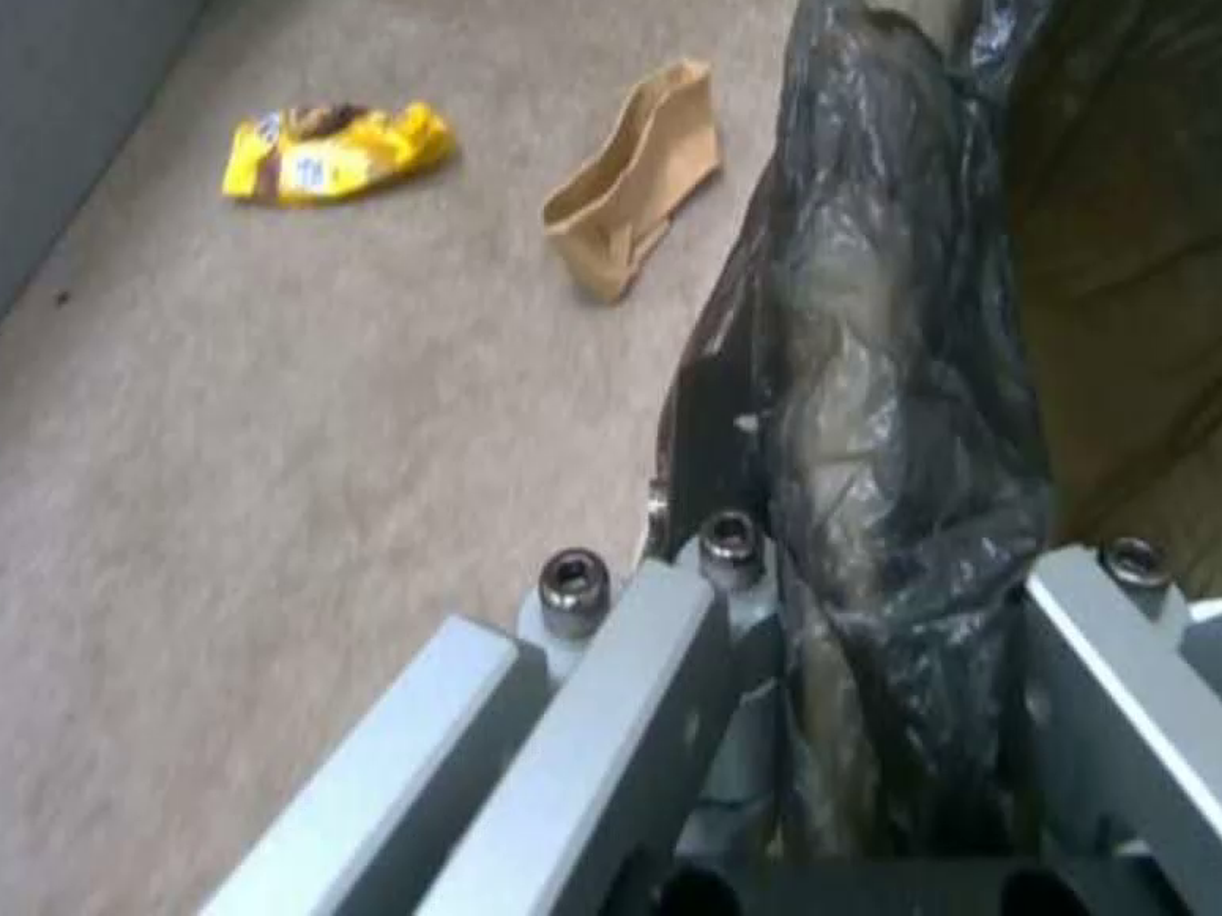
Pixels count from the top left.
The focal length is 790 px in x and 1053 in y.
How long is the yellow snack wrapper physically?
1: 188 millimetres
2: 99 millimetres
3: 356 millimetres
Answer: 1
